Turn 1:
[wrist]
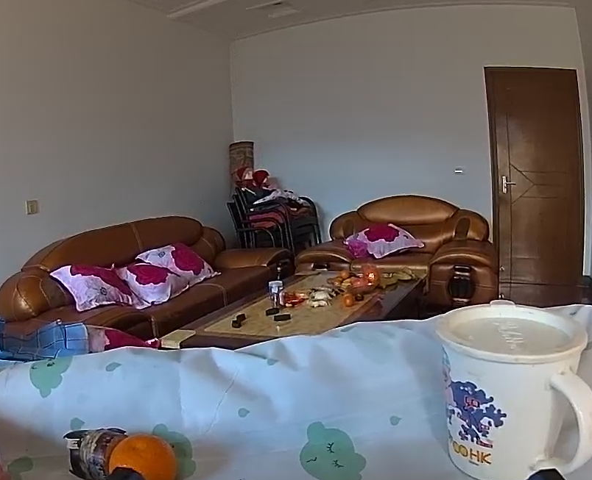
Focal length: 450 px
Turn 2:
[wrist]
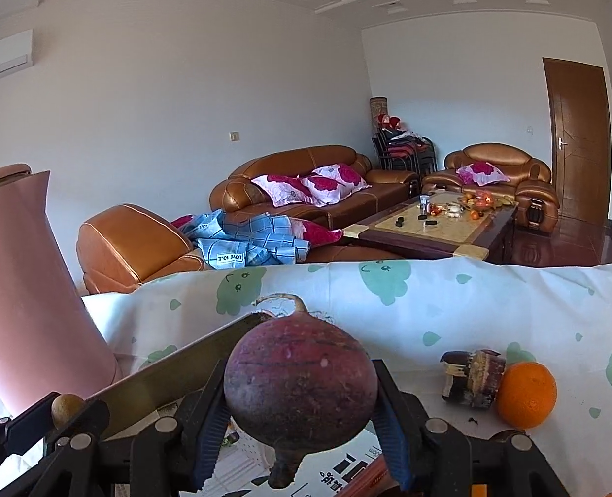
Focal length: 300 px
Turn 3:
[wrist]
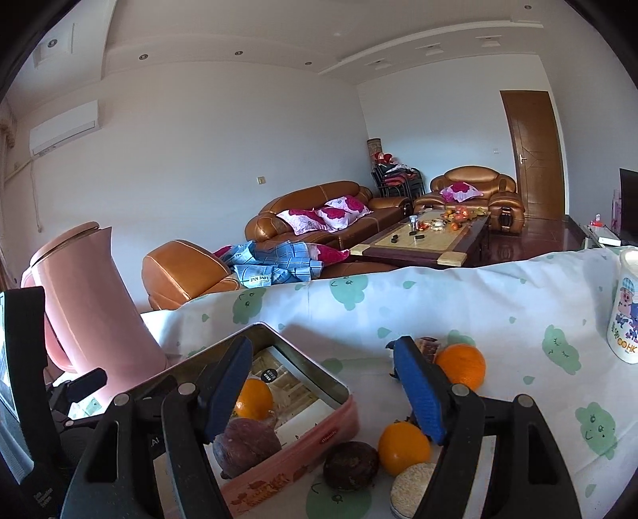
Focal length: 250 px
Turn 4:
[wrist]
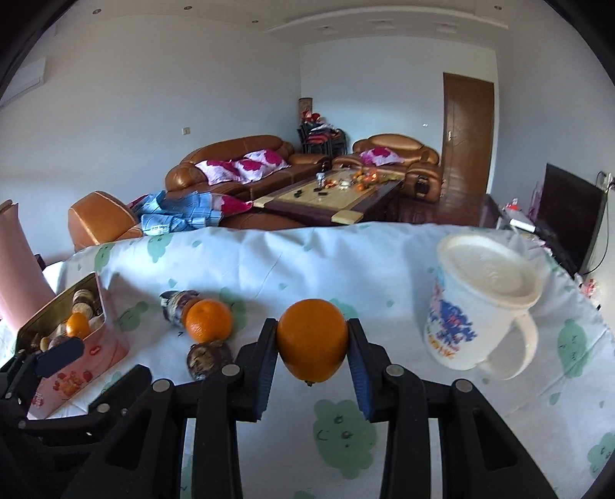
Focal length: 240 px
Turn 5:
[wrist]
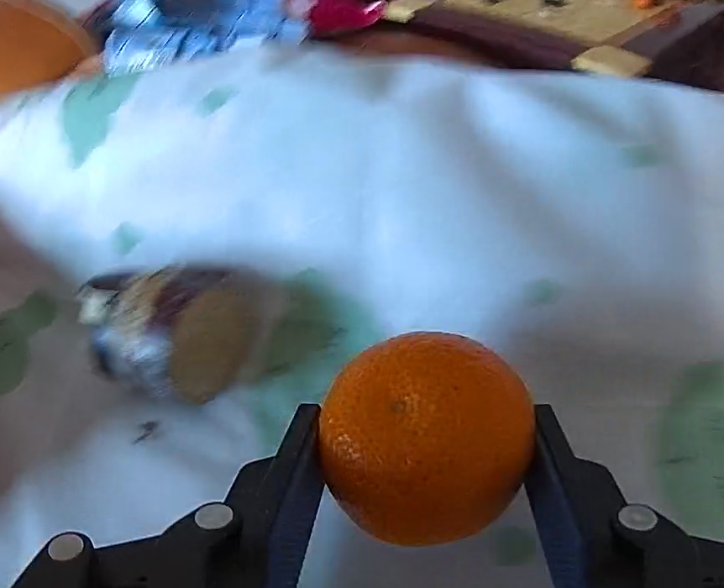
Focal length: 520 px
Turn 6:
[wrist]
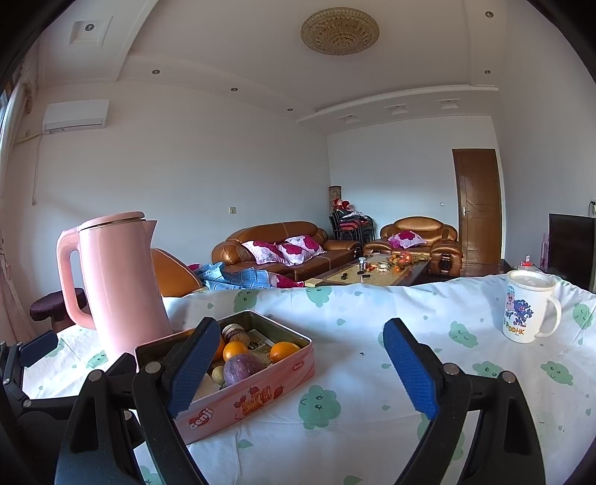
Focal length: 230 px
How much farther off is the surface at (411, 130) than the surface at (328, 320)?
3.13 meters
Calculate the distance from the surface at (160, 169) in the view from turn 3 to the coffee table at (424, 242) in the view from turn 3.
2.41 meters
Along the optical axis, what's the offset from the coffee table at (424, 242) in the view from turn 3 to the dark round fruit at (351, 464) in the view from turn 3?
-1.32 meters
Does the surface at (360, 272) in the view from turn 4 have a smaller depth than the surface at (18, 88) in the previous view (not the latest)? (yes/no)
yes
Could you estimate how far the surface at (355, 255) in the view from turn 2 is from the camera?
1.40 meters
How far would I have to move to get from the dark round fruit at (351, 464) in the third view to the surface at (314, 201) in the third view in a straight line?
2.92 meters
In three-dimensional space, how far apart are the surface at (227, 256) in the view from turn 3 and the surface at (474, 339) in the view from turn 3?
1.36 meters
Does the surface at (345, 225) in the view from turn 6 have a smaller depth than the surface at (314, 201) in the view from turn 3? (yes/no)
no
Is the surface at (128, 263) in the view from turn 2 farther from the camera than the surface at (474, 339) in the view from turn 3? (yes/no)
yes
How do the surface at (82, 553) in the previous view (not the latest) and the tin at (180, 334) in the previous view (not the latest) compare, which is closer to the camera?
the surface at (82, 553) in the previous view (not the latest)
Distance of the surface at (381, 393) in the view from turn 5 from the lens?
0.10 meters
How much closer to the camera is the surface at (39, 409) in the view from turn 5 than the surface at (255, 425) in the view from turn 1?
0.15 meters
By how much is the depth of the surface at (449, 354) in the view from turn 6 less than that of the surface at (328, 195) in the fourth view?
1.35 meters
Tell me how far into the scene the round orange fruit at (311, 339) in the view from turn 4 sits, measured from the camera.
0.10 meters
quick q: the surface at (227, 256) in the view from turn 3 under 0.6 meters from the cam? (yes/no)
no
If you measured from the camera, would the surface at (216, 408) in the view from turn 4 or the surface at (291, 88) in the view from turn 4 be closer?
the surface at (216, 408) in the view from turn 4
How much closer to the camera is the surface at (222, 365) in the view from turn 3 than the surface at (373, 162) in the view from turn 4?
2.86 meters
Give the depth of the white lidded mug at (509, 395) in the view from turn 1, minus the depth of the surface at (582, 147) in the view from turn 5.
0.09 meters
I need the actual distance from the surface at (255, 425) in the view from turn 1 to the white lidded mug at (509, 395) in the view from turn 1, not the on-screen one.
0.18 meters
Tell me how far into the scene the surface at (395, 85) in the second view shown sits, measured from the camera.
3.83 meters
